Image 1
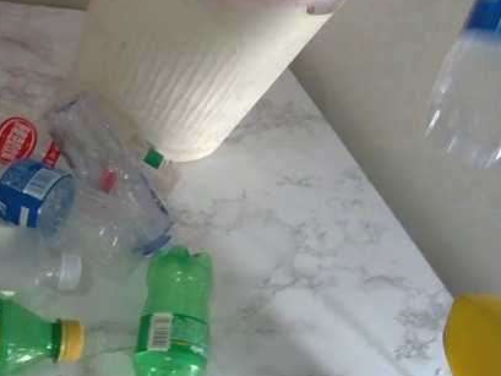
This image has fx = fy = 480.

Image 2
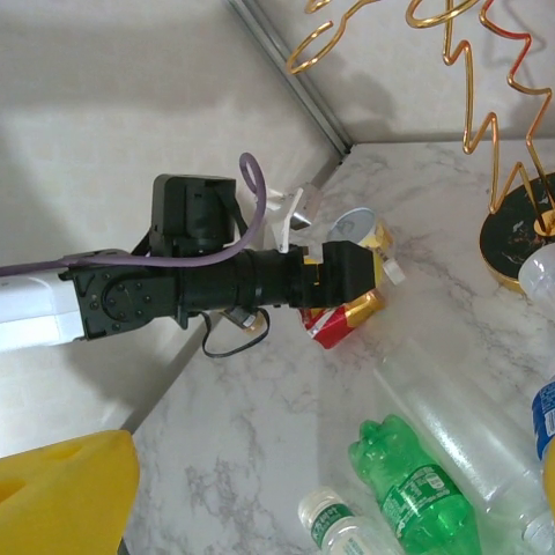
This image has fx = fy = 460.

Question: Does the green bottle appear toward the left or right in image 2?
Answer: Right

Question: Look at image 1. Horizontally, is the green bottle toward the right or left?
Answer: Left

